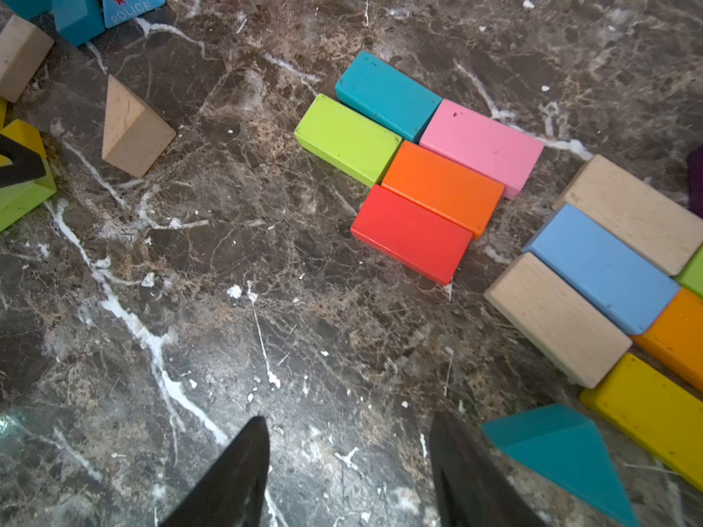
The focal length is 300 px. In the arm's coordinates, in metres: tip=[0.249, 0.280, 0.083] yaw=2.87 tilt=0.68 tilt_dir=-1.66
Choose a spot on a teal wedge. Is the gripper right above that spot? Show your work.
Teal wedge: pixel (560, 451)
Where the gripper would land: (372, 386)
Gap right in the picture: about 0.080 m
Gap up in the picture: about -0.016 m
Picture right, in the arm's axes = (cos(yaw), sin(yaw)) = (cos(2.87), sin(2.87)) = (-0.963, 0.268)
Picture up, in the arm's axes = (-sin(yaw), cos(yaw)) = (-0.268, -0.963)
Move = gap right * picture right + gap up * picture up = 0.080 * (-0.963, 0.268) + (-0.016) * (-0.268, -0.963) = (-0.073, 0.037) m
Target = tip + move = (0.249, 0.280) + (-0.073, 0.037) = (0.176, 0.317) m
Distance to move = sqrt((-0.073)^2 + 0.037^2) = 0.082 m
Lined up (within 0.02 m)? 0.082 >= 0.02, so no
